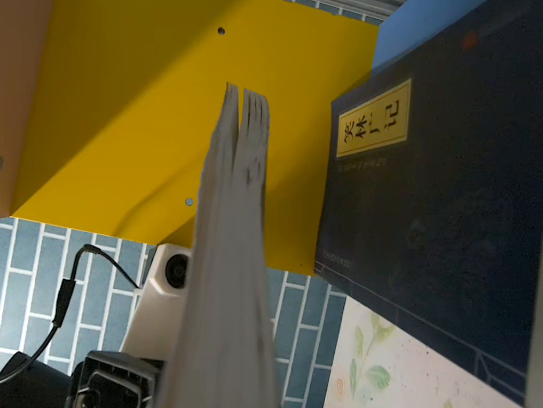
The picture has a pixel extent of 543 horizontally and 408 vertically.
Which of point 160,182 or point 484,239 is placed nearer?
point 484,239

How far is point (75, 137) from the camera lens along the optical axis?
257mm

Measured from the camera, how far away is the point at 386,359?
0.464 metres

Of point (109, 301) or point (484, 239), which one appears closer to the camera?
point (484, 239)

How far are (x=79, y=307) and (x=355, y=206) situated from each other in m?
0.516

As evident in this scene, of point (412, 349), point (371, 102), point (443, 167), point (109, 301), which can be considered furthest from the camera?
point (109, 301)

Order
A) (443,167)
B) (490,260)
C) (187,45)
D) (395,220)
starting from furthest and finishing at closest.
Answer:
1. (187,45)
2. (395,220)
3. (443,167)
4. (490,260)

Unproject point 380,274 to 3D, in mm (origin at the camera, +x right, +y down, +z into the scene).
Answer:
(58, 36, 209)

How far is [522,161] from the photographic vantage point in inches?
5.25

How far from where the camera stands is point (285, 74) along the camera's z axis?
11.47 inches

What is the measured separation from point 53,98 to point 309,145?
0.201m

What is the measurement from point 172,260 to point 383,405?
0.356 m

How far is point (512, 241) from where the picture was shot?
134 millimetres

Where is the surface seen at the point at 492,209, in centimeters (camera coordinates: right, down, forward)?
(7.9, 0.2, 14.3)

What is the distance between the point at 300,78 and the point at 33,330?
566 millimetres

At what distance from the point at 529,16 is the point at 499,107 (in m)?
0.030

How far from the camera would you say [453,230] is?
161 mm

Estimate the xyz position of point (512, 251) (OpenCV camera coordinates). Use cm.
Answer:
(8.0, 1.5, 13.3)

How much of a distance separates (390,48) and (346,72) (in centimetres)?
3.6

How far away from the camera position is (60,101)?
0.253 meters

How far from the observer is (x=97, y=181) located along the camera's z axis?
0.263 metres

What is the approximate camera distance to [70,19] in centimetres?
25.1

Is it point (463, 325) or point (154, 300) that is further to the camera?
point (154, 300)
